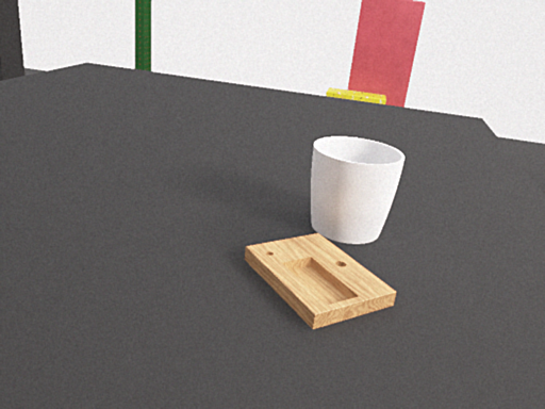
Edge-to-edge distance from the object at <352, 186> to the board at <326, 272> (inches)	0.7
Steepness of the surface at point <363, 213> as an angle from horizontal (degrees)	83
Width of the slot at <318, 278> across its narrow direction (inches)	1.2
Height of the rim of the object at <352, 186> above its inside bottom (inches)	3.1
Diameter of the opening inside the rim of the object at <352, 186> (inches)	3.4
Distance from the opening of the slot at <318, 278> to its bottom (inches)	0.4
